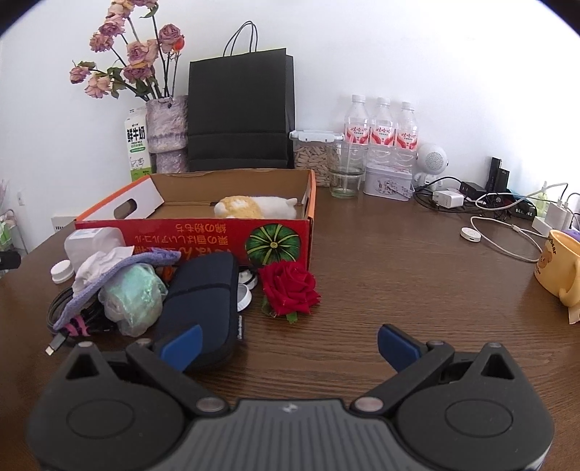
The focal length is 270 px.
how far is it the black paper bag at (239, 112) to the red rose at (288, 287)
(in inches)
19.1 inches
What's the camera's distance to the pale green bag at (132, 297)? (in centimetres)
19.9 centimetres
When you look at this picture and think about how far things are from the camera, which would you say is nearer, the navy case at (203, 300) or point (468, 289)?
the navy case at (203, 300)
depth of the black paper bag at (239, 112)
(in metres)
0.543 metres
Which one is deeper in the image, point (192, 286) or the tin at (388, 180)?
the tin at (388, 180)
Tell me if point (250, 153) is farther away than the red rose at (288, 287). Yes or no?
yes
